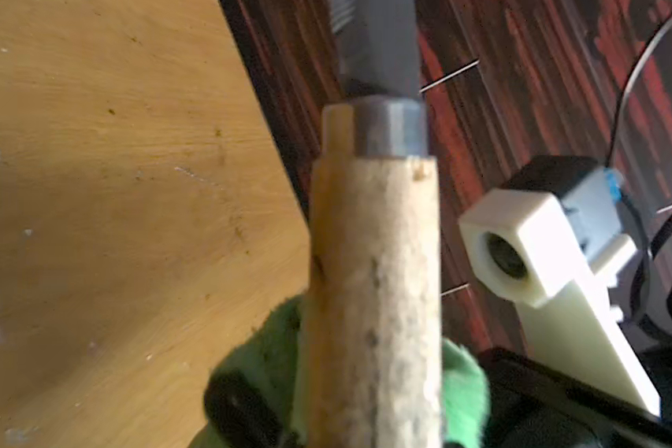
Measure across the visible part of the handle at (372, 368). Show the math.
Real size ≈ 2.0 cm
Endpoints: (305, 369), (440, 368)
Size in pixels = √((440 − 305)² + (369 − 368)²) = 135 px
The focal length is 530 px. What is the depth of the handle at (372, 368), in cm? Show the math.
Depth = focal length × real size / size in pixels = 530 × 2.0 / 135 = 7.9 cm
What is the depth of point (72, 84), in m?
0.382
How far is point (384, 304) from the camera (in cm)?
7.5
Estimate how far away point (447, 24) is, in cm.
62.7
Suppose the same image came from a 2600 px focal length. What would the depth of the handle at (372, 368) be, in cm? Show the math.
Depth = focal length × real size / size in pixels = 2600 × 2.0 / 135 = 38.5 cm
